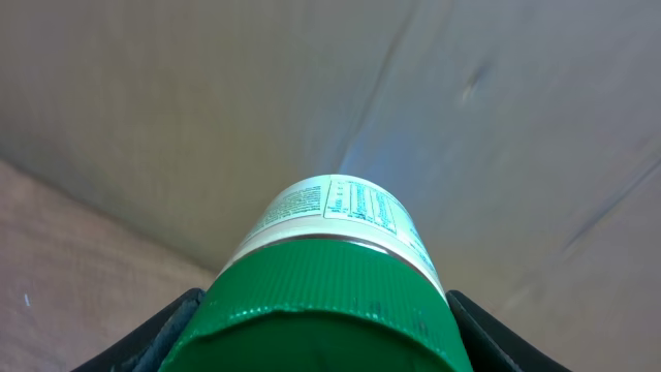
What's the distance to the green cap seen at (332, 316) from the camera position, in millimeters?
About 56 mm.
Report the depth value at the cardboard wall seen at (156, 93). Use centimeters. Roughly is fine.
About 24 cm.
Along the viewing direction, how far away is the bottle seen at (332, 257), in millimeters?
About 69 mm.
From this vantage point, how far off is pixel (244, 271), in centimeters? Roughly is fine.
About 7 cm.
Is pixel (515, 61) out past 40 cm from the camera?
Nope.
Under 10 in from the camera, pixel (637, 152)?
Yep.
